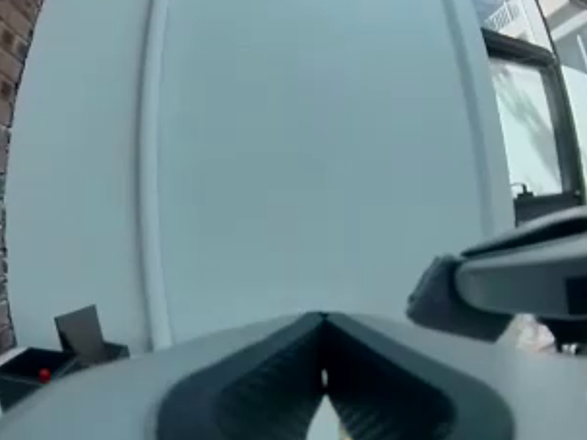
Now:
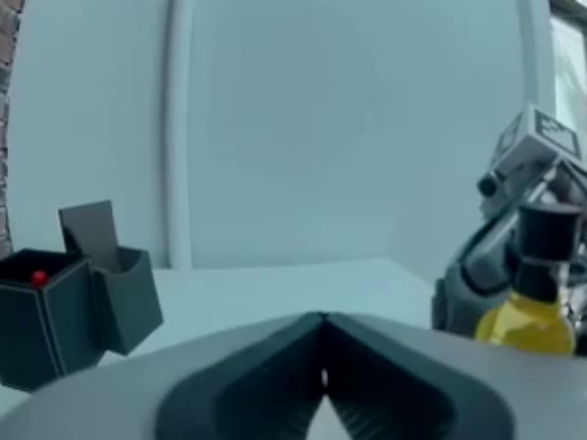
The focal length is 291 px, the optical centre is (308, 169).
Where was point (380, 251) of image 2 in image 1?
hidden
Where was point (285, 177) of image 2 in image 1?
[249, 258]
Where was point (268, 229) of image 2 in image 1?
[238, 306]
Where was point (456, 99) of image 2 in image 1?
[402, 164]
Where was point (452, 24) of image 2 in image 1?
[391, 93]
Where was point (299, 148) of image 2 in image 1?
[258, 231]
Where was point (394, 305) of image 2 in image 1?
hidden
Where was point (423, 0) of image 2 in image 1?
[360, 77]
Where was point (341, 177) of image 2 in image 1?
[300, 252]
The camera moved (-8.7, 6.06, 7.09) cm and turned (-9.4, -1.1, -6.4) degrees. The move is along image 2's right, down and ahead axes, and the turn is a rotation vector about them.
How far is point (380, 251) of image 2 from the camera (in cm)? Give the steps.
In image 1: hidden, so can't triangulate
Estimated depth ~ 61.4 cm
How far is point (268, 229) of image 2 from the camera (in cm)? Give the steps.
In image 1: (238, 306)
Lens distortion: too large to triangulate
Estimated depth ~ 56.4 cm
